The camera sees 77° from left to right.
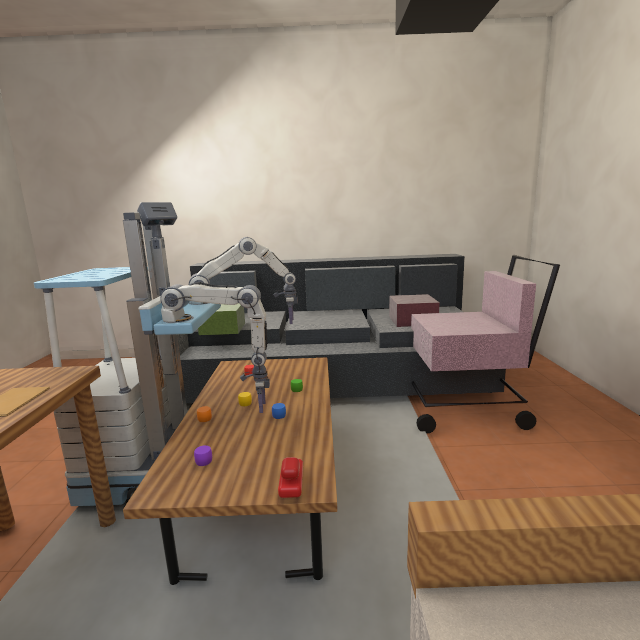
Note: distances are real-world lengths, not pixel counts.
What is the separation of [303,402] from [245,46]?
3268mm

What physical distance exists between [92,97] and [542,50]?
407.7 centimetres

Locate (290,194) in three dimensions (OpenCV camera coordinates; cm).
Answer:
(-28.5, -121.3, 387.3)

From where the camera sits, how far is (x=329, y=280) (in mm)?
3562

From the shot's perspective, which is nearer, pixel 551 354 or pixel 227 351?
pixel 227 351

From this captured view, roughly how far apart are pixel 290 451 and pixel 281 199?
2.83 m

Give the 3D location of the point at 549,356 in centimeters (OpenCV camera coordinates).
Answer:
(214.7, 34.1, 374.9)

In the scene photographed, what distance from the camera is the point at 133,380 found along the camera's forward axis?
2.00 m

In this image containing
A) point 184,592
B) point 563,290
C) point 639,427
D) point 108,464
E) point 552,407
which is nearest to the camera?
point 184,592

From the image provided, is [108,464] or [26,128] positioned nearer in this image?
[108,464]

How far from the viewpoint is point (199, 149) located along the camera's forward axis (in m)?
3.77

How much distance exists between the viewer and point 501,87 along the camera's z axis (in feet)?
11.98

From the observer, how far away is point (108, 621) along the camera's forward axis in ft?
4.65

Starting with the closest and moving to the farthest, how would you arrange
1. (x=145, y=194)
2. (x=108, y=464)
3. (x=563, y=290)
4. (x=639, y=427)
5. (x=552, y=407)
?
(x=108, y=464)
(x=639, y=427)
(x=552, y=407)
(x=563, y=290)
(x=145, y=194)

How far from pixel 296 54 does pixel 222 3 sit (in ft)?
2.37

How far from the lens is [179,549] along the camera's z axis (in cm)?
171.7

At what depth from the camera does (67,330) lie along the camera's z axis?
165.40 inches

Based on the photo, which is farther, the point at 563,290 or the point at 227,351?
the point at 563,290

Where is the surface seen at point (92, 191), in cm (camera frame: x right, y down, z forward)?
(-218.8, -123.6, 385.5)

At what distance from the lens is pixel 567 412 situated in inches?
109.39

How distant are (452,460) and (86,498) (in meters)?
1.93

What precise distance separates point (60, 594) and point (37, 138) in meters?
3.88

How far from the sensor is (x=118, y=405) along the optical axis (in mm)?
1848
